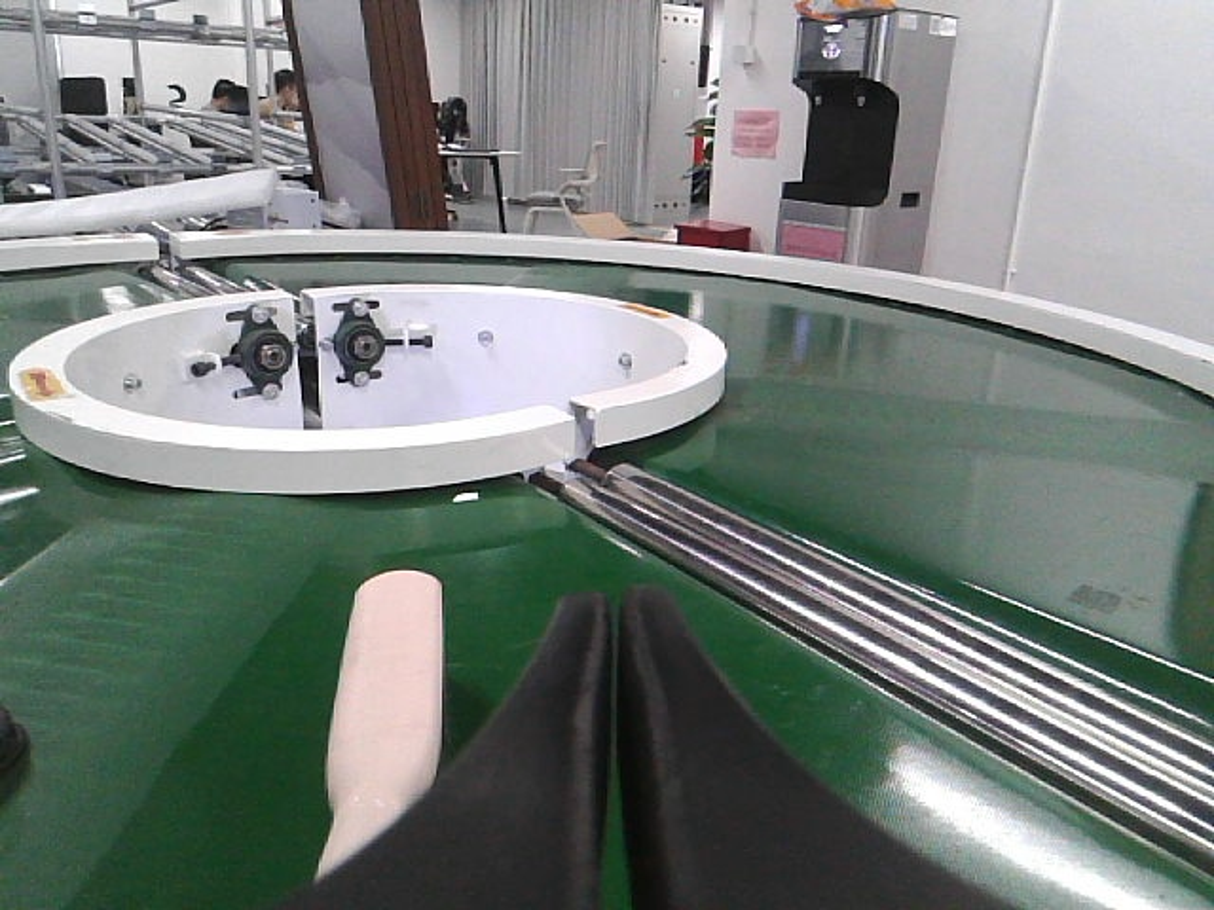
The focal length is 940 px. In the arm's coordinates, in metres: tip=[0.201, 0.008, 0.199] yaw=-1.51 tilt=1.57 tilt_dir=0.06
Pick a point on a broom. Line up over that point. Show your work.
Broom: pixel (384, 702)
Where the gripper would land: below the image
Offset right in the image ≈ -0.069 m
Offset up in the image ≈ 0.169 m
Image right, in the arm's axes = (cos(yaw), sin(yaw)) = (cos(-1.51), sin(-1.51)) = (0.061, -0.998)
Image up, in the arm's axes = (-sin(yaw), cos(yaw)) = (0.998, 0.061)
Move = offset right × image right + offset up × image up = -0.069 × (0.061, -0.998) + 0.169 × (0.998, 0.061) = (0.164, 0.079) m
Goal = tip + move = (0.201, 0.008) + (0.164, 0.079) = (0.365, 0.087) m
Distance to move = √(0.164² + 0.079²) = 0.182 m
Already lined up (within 0.02 m)? 0.182 ≥ 0.02, so no
